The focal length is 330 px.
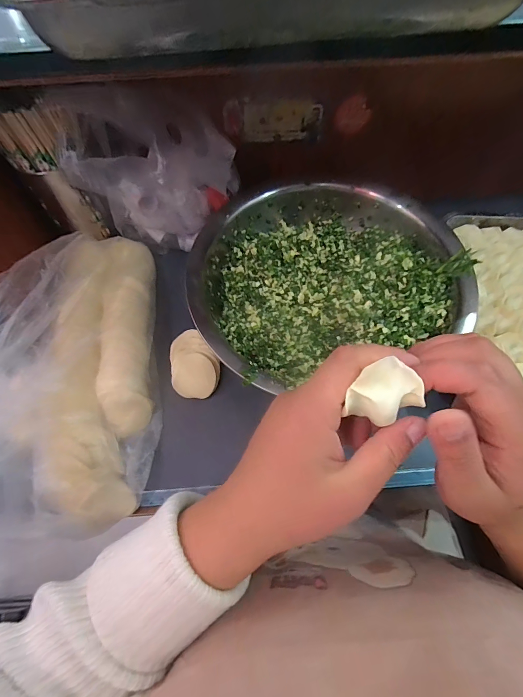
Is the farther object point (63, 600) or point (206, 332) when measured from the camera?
point (206, 332)

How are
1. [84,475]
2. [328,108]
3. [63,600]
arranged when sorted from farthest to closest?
[328,108]
[84,475]
[63,600]

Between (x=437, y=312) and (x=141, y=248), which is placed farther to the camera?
(x=141, y=248)

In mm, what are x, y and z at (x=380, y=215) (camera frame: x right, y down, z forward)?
(175, -196, 488)

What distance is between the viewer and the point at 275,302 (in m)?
0.445

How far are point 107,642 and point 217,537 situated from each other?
0.257ft

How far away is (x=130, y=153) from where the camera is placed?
418 millimetres

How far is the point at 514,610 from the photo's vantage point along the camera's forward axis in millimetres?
186

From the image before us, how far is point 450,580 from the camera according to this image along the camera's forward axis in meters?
0.206

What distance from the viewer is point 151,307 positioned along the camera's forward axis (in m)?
0.481

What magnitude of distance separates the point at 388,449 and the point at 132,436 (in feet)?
1.063

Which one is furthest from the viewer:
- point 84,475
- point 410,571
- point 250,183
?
point 250,183

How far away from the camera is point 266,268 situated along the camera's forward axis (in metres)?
0.445

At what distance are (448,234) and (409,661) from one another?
17.13 inches

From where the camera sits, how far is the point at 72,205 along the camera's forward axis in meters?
0.461

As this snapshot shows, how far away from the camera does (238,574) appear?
0.174 m

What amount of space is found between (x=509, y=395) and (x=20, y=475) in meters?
0.418

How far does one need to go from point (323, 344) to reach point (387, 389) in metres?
0.258

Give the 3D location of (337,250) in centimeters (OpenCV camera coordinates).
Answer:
(10.3, -13.3, 45.1)

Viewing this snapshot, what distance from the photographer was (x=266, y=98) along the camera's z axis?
0.451m

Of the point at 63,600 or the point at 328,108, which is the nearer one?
the point at 63,600

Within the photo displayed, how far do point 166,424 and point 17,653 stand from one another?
0.254m

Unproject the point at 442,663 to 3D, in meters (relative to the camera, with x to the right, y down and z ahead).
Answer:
(0.085, 0.149, 0.156)
